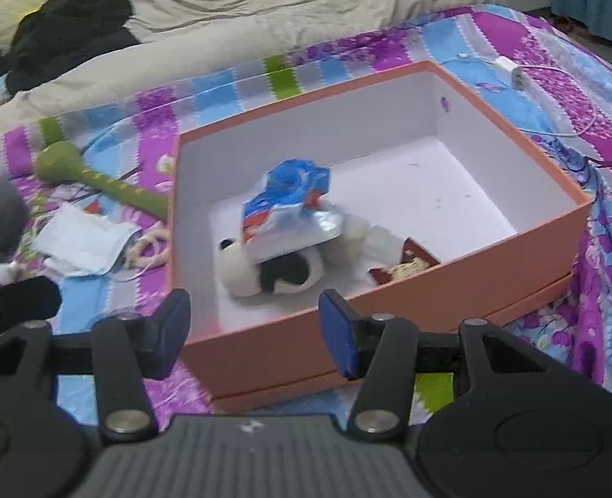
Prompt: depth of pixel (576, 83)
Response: approx. 55.9 centimetres

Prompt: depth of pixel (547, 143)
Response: approx. 50.3 centimetres

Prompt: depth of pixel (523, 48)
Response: approx. 62.9 centimetres

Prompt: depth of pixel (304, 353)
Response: approx. 30.8 centimetres

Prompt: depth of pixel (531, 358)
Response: approx. 7.6 centimetres

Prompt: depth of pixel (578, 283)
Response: approx. 34.1 centimetres

